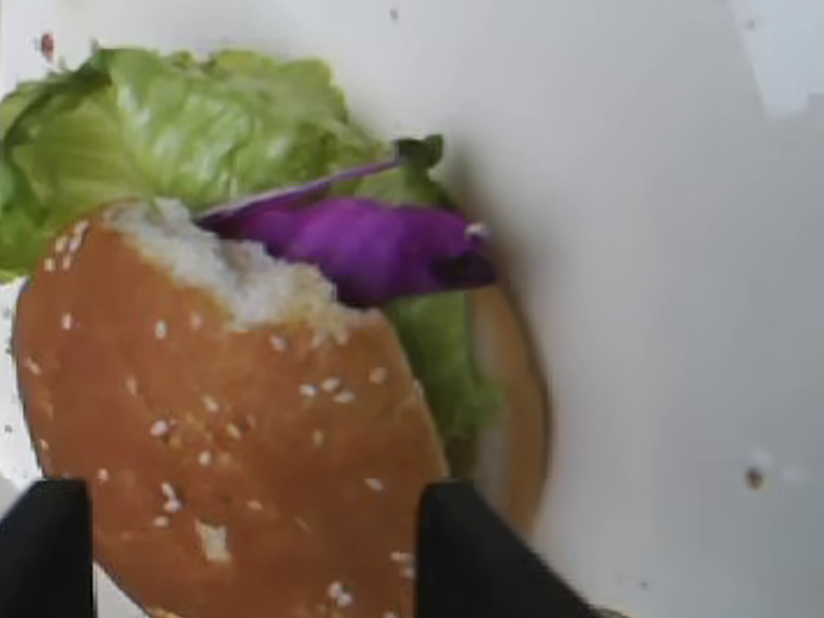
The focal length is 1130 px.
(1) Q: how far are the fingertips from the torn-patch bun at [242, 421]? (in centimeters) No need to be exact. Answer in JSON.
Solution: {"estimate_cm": 3}
